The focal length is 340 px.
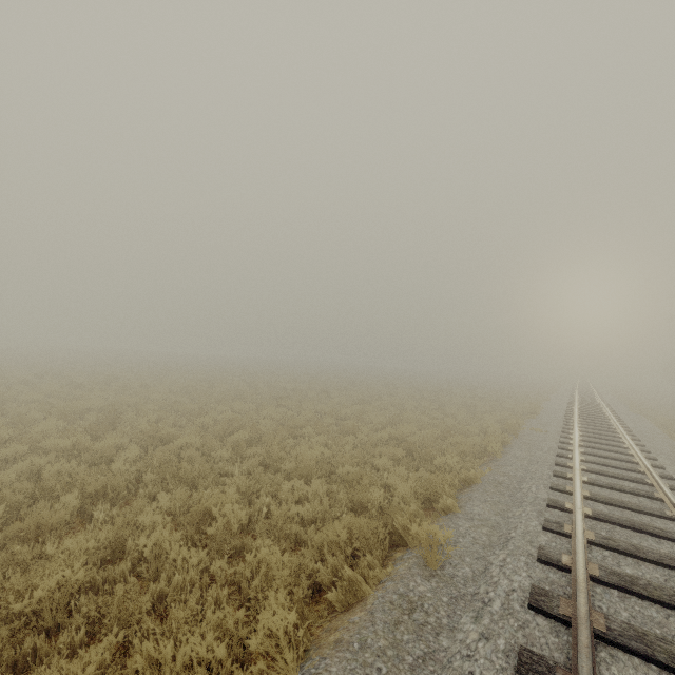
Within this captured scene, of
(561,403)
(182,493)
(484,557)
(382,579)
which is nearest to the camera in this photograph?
(382,579)

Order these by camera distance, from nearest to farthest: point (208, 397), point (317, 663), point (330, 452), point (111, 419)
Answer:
1. point (317, 663)
2. point (330, 452)
3. point (111, 419)
4. point (208, 397)

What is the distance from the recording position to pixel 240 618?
3.58 m

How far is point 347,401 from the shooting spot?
19.3 metres

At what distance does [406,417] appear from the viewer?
50.4 ft

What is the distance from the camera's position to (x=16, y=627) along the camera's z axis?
11.0 feet

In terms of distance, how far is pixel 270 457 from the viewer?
8.66 m

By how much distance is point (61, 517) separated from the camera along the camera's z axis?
509 cm

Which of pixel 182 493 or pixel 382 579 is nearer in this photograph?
pixel 382 579

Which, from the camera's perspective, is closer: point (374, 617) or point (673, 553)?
point (374, 617)

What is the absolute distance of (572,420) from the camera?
1670cm

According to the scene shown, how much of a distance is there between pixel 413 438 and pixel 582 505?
5.73 meters

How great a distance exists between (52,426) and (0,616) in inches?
304

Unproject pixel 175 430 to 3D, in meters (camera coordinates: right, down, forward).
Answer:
(-5.15, 2.97, 10.73)

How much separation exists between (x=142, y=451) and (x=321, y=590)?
21.8 feet

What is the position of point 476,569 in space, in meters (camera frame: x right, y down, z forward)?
(1.87, 3.12, 4.55)

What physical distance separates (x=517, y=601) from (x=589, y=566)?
143 centimetres

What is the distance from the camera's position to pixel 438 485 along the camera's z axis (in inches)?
279

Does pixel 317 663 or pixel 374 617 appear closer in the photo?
pixel 317 663

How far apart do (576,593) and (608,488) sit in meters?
5.16

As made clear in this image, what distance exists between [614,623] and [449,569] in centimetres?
170

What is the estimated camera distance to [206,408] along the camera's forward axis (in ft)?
48.5

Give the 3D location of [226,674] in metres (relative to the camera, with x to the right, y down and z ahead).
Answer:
(-0.97, 2.92, 2.93)
